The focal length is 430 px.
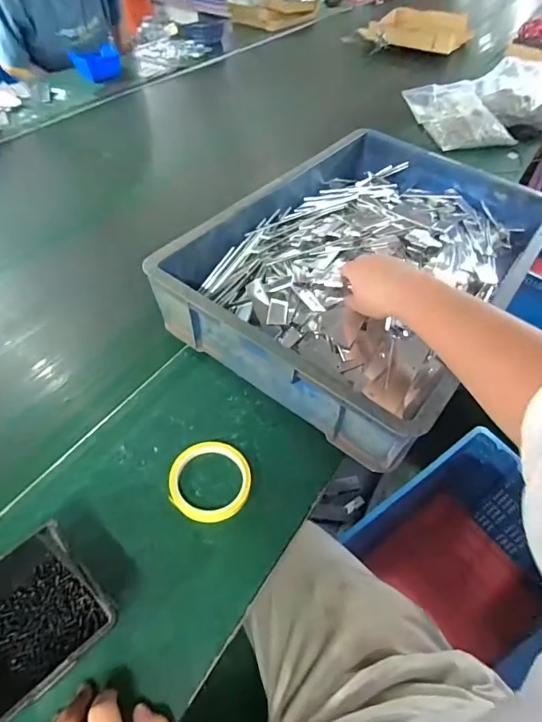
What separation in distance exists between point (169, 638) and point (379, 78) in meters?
1.950

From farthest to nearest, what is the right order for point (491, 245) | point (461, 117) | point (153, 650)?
1. point (461, 117)
2. point (491, 245)
3. point (153, 650)

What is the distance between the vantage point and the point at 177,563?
1.579 ft

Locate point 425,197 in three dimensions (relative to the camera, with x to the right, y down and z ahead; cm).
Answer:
(30.7, -32.5, 82.4)

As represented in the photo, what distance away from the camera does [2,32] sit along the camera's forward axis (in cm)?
134.7

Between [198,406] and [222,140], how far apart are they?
129.8cm

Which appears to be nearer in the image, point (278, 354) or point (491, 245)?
point (278, 354)

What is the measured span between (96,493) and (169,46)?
5.758 ft

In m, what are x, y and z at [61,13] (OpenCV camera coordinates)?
(-0.677, -1.131, 1.388)

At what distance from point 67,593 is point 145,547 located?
81mm

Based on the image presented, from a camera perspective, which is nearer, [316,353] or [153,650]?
[153,650]

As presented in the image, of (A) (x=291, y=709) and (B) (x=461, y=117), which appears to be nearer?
(A) (x=291, y=709)

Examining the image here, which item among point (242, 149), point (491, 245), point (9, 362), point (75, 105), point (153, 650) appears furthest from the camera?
point (242, 149)

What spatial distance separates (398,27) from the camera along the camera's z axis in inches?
61.60

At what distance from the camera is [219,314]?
53.1cm

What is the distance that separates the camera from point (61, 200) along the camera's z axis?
1.096 m

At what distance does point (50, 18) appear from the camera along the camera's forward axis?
4.529ft

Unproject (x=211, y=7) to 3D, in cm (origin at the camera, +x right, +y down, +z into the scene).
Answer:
(-30.8, -187.0, 222.3)

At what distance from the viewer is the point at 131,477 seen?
1.770ft

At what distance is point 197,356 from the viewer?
65.5 cm

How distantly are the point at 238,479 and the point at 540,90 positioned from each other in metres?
1.434

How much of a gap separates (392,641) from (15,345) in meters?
0.679

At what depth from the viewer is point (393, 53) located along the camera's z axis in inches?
63.68
